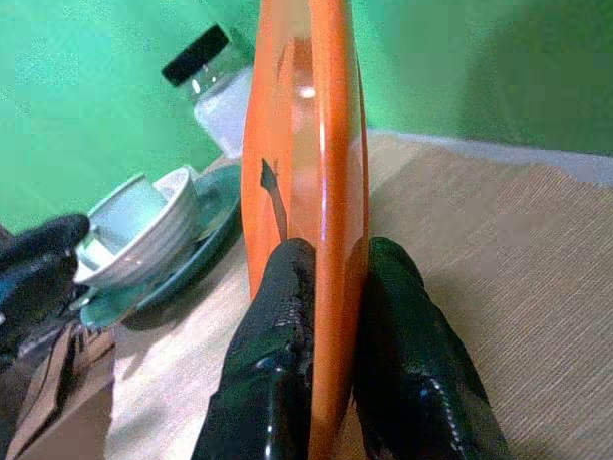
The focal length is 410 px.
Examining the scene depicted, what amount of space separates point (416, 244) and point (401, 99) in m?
0.119

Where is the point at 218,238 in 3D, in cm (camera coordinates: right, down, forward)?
(-8.0, 0.8, 36.2)

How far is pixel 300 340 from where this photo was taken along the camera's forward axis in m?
0.062

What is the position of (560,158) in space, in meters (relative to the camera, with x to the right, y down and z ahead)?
(0.128, -0.036, 0.204)

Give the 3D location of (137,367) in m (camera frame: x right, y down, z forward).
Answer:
(-0.134, 0.108, 0.319)

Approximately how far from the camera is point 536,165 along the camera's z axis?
21.2 centimetres

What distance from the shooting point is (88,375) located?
83.4cm

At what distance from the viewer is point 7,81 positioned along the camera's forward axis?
52.3cm

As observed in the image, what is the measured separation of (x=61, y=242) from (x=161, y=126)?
1.349ft

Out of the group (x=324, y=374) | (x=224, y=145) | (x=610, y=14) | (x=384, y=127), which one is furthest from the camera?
(x=224, y=145)

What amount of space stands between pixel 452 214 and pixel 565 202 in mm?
55

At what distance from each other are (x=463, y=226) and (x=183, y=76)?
15.71 inches

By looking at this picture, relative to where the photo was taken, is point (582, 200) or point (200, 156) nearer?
point (582, 200)

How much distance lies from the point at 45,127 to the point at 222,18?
0.287 m

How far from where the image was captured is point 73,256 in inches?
8.31

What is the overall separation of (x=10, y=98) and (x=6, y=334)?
0.477 metres

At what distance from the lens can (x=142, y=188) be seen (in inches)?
15.46

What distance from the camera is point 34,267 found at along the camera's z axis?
20.5 centimetres

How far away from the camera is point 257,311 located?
69mm

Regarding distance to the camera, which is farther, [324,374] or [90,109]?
[90,109]

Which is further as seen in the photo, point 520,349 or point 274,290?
point 520,349

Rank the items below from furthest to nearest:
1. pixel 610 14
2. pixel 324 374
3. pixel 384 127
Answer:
1. pixel 384 127
2. pixel 610 14
3. pixel 324 374

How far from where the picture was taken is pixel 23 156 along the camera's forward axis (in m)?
0.554
